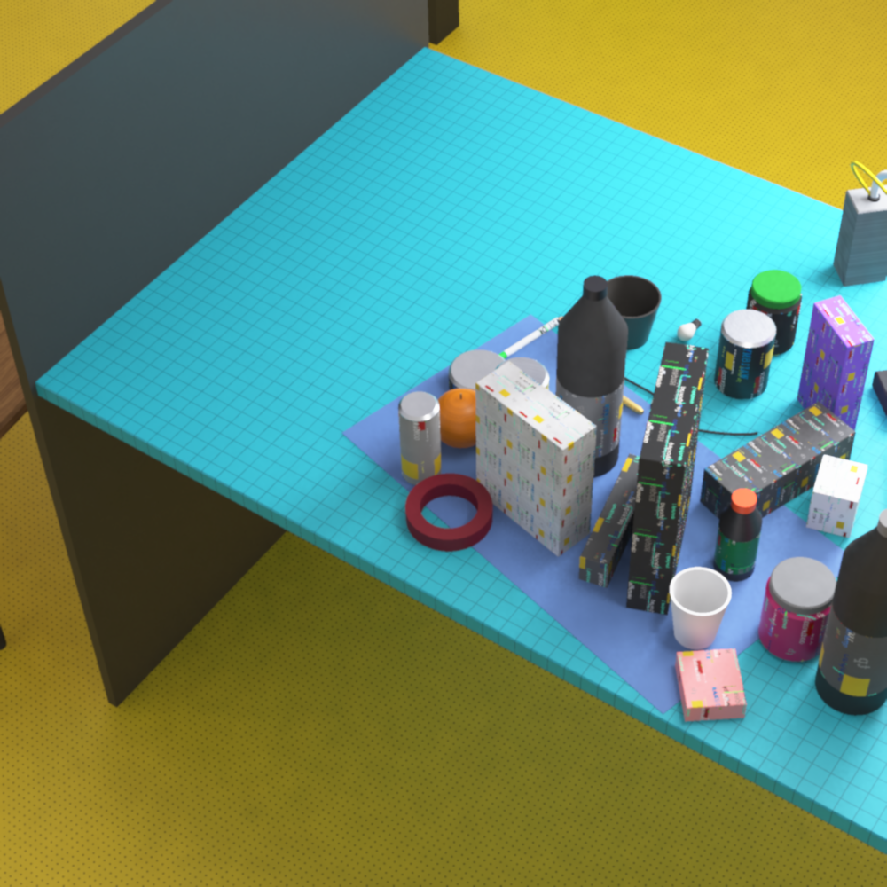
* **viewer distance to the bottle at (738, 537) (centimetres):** 223
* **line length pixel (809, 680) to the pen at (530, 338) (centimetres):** 67
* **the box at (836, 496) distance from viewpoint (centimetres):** 229
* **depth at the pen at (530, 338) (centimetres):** 259
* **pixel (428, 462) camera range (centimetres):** 238
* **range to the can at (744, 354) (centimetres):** 244
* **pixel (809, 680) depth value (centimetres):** 219
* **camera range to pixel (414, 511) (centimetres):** 235
